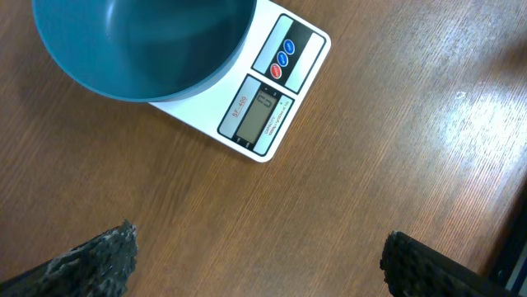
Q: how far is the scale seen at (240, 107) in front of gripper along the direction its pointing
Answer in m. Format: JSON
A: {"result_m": 0.192}
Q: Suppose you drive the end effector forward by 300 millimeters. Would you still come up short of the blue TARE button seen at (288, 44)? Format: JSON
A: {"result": false}
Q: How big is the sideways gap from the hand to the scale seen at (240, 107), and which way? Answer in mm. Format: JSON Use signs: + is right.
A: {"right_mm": -23}
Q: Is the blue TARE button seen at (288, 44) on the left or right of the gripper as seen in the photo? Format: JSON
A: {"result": "right"}
